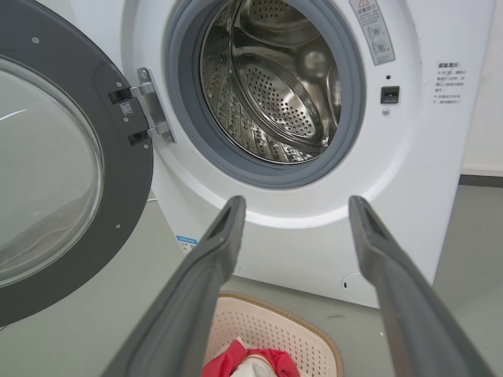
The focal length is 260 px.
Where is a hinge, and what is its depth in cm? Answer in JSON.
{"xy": [143, 92], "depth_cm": 46.3}
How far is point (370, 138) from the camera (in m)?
0.39
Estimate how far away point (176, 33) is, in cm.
40.4
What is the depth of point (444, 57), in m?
0.29
